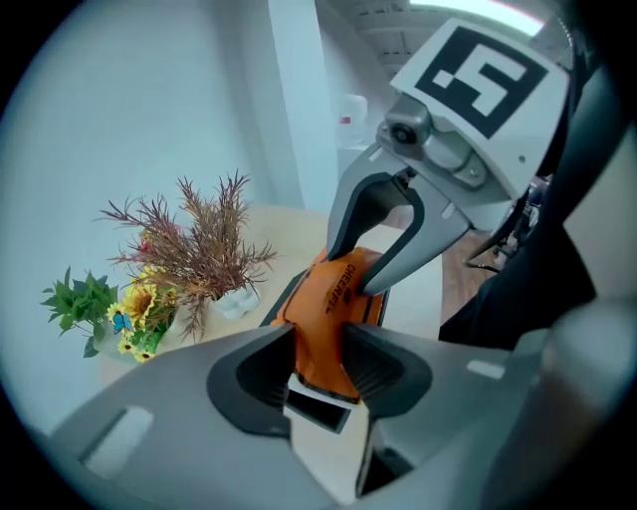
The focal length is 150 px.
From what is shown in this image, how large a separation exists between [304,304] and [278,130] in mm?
953

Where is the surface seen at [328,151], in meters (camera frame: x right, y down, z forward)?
(0.077, -0.779, 1.039)

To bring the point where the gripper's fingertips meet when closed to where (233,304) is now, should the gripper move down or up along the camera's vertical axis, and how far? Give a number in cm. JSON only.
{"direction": "down", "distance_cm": 4.6}

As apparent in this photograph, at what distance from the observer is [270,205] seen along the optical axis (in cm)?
65.8

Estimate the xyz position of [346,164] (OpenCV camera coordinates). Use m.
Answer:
(0.253, -0.791, 1.236)

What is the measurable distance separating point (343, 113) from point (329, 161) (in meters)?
0.47

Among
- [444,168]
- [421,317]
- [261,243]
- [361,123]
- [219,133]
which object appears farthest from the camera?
[361,123]

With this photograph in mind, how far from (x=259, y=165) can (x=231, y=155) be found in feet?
0.67

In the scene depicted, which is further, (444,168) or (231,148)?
(231,148)

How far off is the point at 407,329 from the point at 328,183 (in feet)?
3.91

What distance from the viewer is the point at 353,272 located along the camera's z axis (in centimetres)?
13.0

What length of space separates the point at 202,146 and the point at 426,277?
1.02 m

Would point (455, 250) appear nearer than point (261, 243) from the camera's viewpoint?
No

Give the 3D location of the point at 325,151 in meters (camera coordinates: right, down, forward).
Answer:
(0.053, -0.756, 1.008)

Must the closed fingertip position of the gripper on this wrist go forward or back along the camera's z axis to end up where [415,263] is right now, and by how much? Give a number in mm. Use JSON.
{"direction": "back", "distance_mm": 21}

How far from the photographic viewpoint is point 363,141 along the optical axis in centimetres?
112.3

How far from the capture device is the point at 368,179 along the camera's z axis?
0.344 feet

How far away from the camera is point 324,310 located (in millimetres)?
105

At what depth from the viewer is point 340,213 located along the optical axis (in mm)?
125

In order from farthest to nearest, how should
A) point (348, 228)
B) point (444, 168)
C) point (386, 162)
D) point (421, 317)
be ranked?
point (421, 317) → point (348, 228) → point (386, 162) → point (444, 168)

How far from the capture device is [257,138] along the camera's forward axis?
2.508 ft

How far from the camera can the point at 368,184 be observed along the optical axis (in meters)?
0.11

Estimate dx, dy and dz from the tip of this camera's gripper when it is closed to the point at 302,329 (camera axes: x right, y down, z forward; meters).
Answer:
(-0.021, 0.008, 0.001)

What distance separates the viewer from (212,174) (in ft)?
2.06

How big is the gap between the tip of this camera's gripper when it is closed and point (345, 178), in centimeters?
11.7

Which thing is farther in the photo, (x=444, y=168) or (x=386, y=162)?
(x=386, y=162)

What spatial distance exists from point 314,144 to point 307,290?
1.06 m
